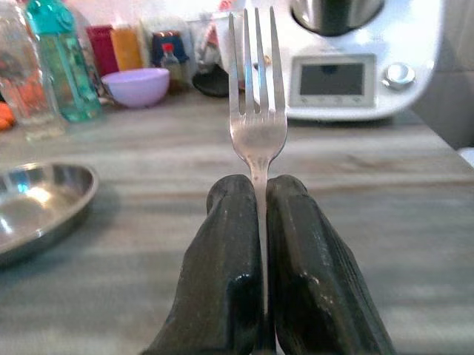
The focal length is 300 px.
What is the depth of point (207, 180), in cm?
32.7
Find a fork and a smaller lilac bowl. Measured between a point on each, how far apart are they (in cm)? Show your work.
Fork: at (257, 132), depth: about 12.4 cm
Smaller lilac bowl: at (150, 84), depth: about 58.9 cm
Offset in the image plane: about 23.6 cm
Depth offset = 58.9 - 12.4 = 46.5 cm
Total distance = sqrt(offset in the image plane^2 + depth offset^2) = sqrt(23.6^2 + 46.5^2) = 52.1 cm
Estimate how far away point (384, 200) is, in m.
0.270
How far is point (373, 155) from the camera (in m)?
0.348
